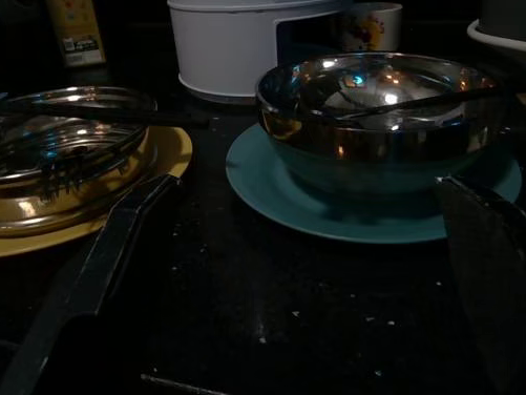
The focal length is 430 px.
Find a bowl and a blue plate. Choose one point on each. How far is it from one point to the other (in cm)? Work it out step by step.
Bowl: at (460, 127), depth ≈ 24.0 cm
Blue plate: at (399, 219), depth ≈ 27.5 cm
Difference in the image plane ≈ 6.4 cm
Depth difference = 27.5 - 24.0 = 3.5 cm
Total distance = √(difference in the image plane² + depth difference²) = √(6.4² + 3.5²) = 7.3 cm
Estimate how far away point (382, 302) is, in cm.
22.0
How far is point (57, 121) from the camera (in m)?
0.38
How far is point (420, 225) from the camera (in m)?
0.26
